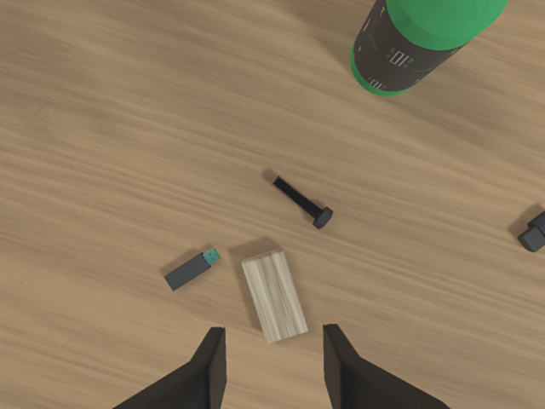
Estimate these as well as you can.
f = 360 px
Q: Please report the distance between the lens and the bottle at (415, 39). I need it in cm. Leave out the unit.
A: 22.2
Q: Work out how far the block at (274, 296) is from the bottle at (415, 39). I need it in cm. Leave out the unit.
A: 22.3
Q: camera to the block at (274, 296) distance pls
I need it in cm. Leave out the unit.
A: 31.3
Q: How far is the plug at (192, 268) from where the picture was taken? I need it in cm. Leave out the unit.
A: 32.3
